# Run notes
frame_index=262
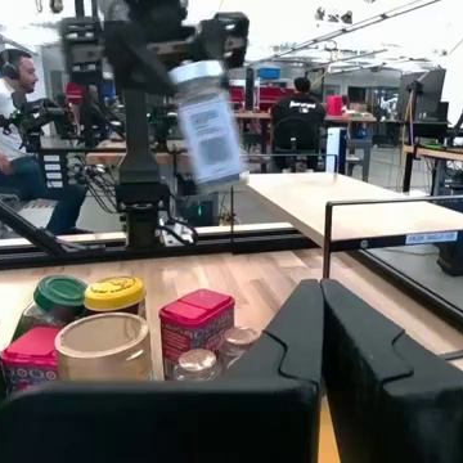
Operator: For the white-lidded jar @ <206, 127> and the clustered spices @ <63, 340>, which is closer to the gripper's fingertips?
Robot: The clustered spices.
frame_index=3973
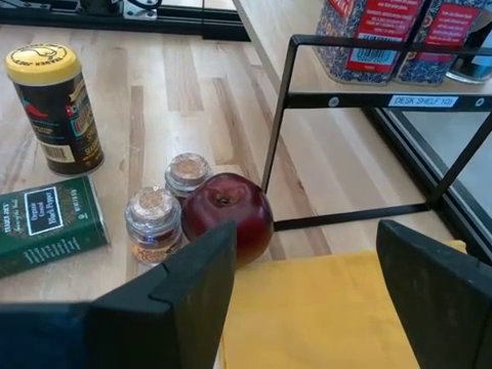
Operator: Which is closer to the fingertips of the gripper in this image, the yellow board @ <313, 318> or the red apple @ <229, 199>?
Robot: The red apple.
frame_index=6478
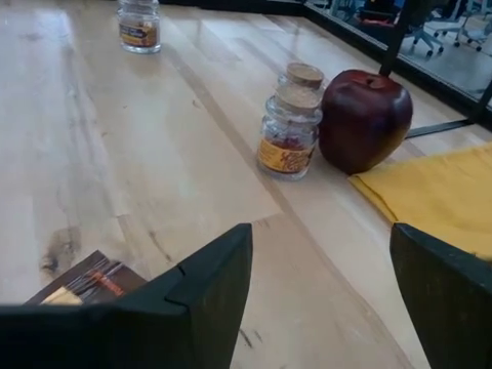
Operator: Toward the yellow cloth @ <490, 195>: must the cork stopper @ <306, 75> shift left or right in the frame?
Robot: Right.
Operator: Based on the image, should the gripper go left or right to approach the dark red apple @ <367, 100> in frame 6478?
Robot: Right.
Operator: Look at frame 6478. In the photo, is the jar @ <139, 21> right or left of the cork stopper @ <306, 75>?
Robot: Left.
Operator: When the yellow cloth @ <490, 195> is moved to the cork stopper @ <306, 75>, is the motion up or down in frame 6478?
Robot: Up.
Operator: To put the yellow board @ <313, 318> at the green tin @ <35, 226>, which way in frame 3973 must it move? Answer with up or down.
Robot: Up.
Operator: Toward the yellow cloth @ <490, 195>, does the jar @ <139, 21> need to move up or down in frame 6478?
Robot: Down.
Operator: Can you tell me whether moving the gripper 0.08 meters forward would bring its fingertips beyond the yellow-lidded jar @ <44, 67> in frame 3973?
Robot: No.
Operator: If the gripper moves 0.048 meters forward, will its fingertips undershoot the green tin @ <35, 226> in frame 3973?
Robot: Yes.
